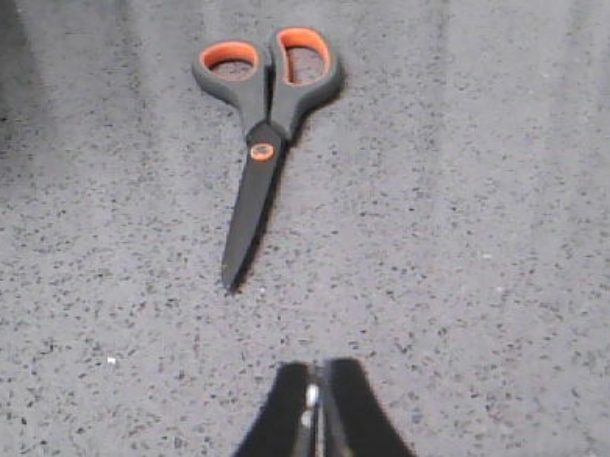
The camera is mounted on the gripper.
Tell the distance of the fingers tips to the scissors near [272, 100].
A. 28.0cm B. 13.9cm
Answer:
A
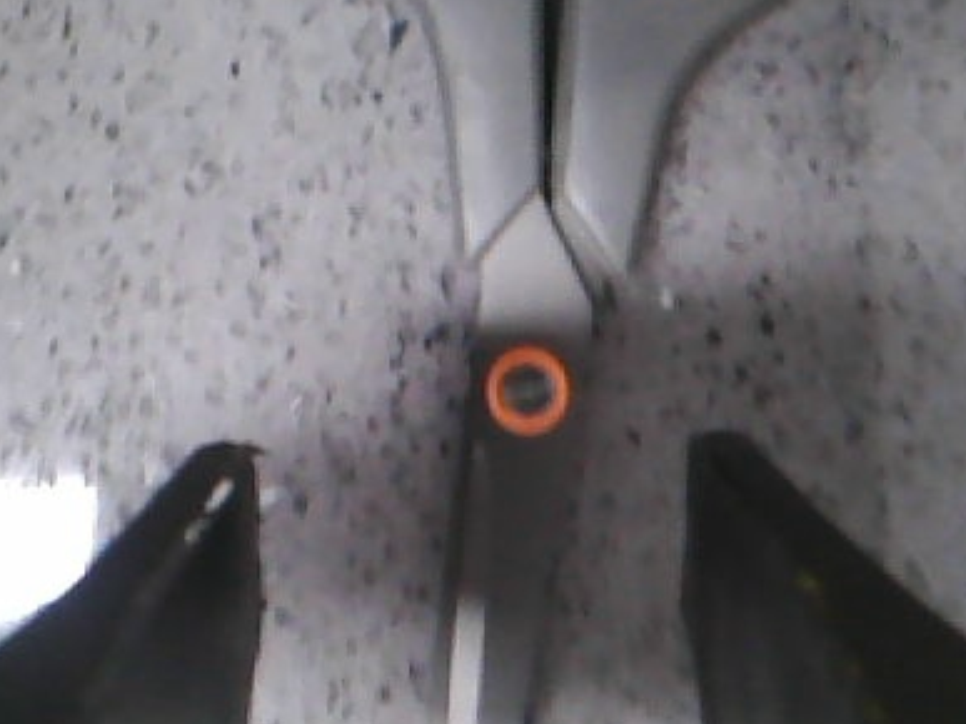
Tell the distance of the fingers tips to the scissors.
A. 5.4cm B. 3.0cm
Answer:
A
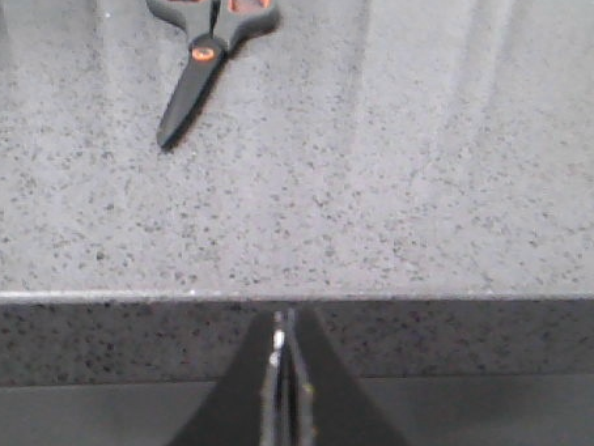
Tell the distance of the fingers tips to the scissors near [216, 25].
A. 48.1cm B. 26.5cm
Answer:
B
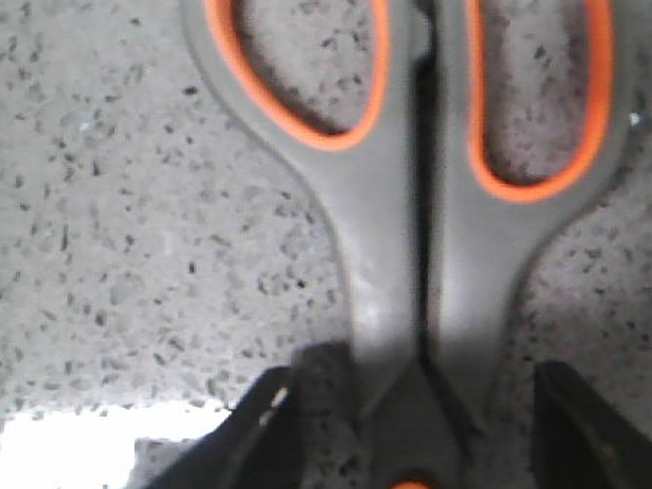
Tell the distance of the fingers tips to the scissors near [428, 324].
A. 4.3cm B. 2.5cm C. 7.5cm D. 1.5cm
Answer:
D
